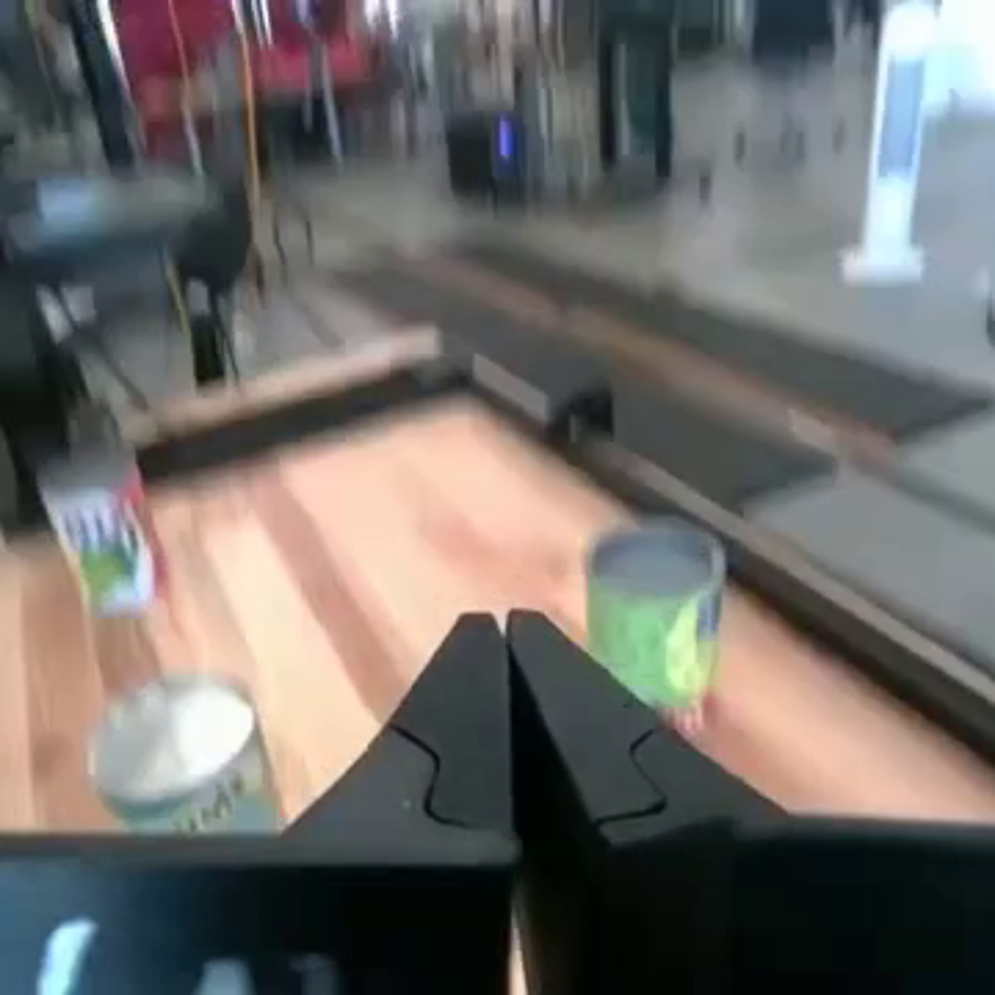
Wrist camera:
<question>Which side of the image centre is crowded by the green-labelled can at <656, 565>, right or left?</question>
<answer>right</answer>
<question>Because of the teal can at <178, 747>, which side of the frame is the risky lane, left or right?</question>
<answer>left</answer>
<question>Suppose the image is a map with north at the bottom. Is the green-labelled can at <656, 565> north of the teal can at <178, 747>?</question>
<answer>no</answer>
<question>If the camera pans steadily, which direction, right or left, keeps the green-labelled can at <656, 565> in view the longest?</question>
<answer>right</answer>
